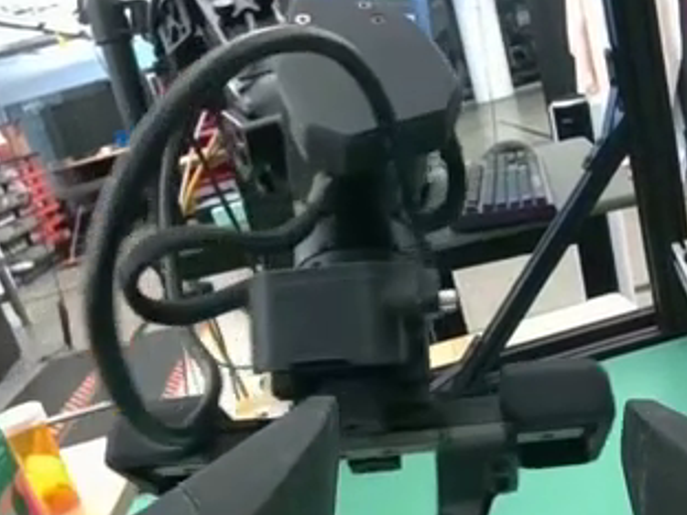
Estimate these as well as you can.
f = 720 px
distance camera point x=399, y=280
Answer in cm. Close to 23 centimeters.
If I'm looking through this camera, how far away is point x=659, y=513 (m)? Approximately 0.09 meters.
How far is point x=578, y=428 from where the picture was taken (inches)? It's roughly 10 inches from the lens.
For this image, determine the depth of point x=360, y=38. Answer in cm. Its depth is about 26 centimeters.
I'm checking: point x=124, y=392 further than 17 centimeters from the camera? Yes.
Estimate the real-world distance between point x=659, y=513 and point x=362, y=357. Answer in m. Looks like 0.14 meters.
